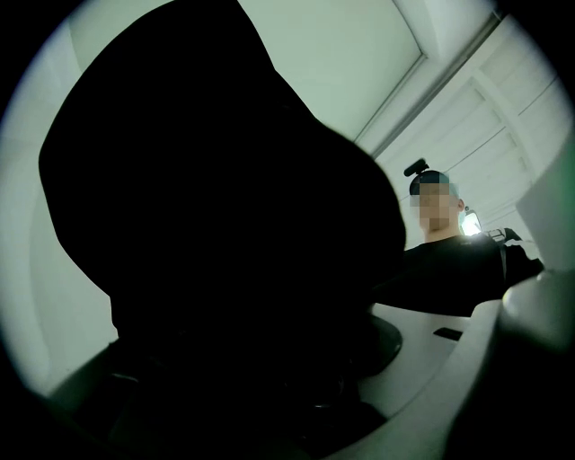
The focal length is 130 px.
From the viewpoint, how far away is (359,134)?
45.08 inches

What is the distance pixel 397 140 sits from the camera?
98.1 centimetres

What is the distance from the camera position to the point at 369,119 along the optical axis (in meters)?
0.96

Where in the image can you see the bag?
(216, 199)
